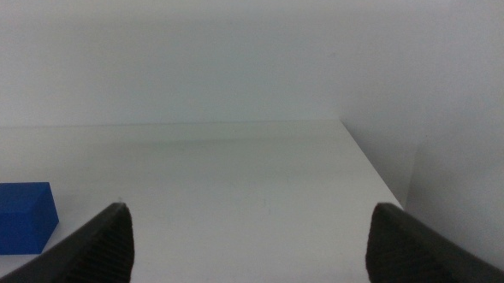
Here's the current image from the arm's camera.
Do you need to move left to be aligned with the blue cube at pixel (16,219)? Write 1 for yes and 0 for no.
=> 1
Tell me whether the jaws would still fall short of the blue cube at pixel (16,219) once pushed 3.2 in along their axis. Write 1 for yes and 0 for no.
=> 1
